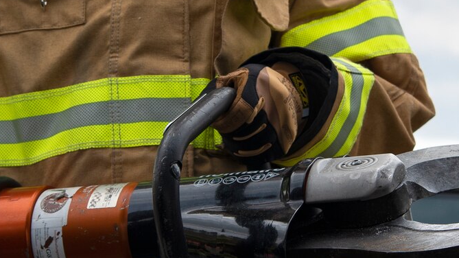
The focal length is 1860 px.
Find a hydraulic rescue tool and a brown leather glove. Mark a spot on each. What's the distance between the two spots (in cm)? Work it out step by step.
Hydraulic rescue tool: at (208, 225), depth ≈ 202.2 cm
Brown leather glove: at (276, 103), depth ≈ 215.1 cm
Offset in the image plane ≈ 16.9 cm
Depth offset = 215.1 - 202.2 = 12.9 cm
Distance = √(offset in the image plane² + depth offset²) = √(16.9² + 12.9²) = 21.3 cm
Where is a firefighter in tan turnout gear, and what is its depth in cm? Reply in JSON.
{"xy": [82, 99], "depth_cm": 226.4}
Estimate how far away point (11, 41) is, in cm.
229.7
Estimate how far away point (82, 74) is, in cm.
228.3
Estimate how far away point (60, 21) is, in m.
2.283
